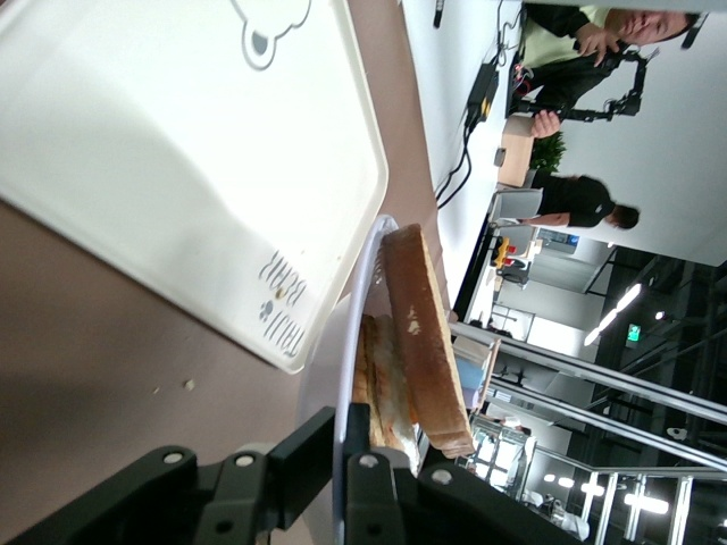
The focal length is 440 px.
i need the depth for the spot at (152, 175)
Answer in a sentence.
It's roughly 9.5 in from the lens.
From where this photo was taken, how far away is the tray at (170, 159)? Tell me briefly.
Maybe 9.8 in.
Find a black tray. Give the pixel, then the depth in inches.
I can't answer that: there isn't a black tray in the photo.
